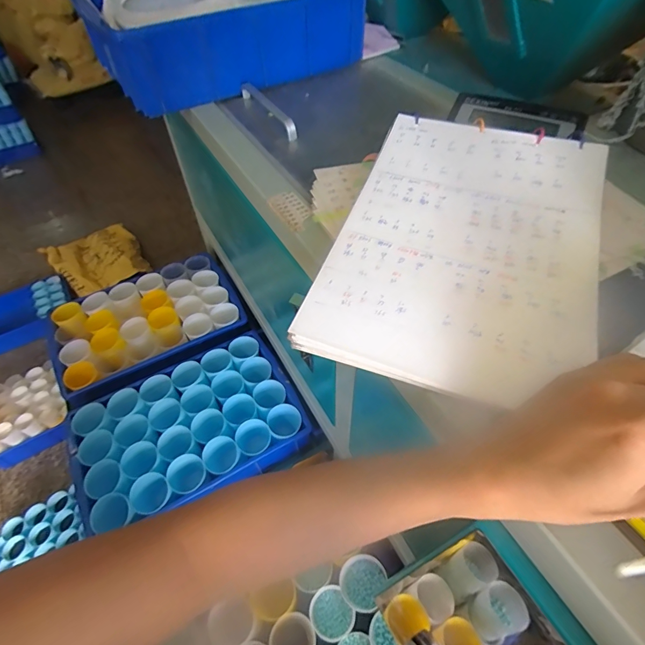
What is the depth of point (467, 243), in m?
0.329
